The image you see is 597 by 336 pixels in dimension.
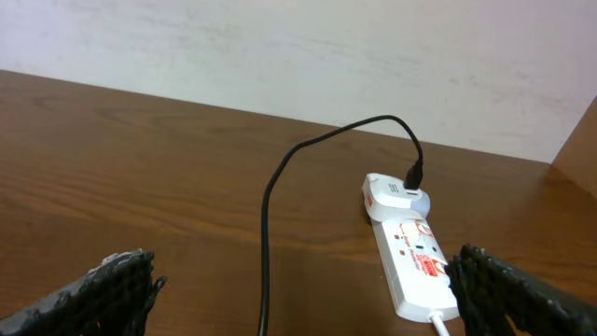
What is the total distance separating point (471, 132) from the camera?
626 millimetres

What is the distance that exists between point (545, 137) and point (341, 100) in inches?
17.19

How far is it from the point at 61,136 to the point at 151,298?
1.515 ft

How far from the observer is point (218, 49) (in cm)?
55.9

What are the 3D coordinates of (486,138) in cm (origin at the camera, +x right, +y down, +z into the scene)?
(40.2, -5.9, 63.2)

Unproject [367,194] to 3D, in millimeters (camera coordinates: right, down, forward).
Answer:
(88, 34, 368)

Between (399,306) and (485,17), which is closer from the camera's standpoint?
(399,306)

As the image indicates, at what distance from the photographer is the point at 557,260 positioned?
379mm

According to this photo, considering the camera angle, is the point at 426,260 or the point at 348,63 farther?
the point at 348,63

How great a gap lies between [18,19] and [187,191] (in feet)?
1.647

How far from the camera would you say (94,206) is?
0.328 metres

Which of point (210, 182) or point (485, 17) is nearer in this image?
point (210, 182)

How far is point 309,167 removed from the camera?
462 millimetres

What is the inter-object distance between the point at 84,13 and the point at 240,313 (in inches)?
23.19

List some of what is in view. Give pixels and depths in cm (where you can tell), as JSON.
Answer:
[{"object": "pale wall", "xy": [308, 47], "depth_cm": 55.1}, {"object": "socket", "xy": [417, 266], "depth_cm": 29.4}, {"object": "charger cable", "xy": [266, 252]}]

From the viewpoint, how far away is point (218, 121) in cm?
55.4

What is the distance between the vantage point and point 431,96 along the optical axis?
590mm

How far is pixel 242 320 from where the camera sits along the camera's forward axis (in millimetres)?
242
